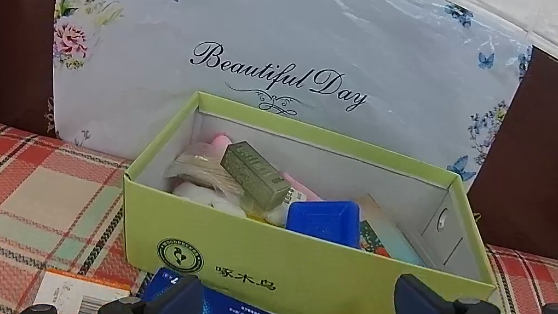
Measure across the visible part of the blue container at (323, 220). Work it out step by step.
Actual size ≈ 5.4 cm
Edges: (286, 224), (359, 224)
Size in the image = 359 - 286 = 73 px
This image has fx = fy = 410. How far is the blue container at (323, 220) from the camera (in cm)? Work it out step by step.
Distance = focal length · actual size / size in the image = 410 · 5.4 / 73 = 30.3 cm
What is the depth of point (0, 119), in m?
0.406
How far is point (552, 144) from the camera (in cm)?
41.0
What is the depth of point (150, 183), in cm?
30.4
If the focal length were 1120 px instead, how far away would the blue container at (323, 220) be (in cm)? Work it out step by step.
Distance = focal length · actual size / size in the image = 1120 · 5.4 / 73 = 82.8 cm
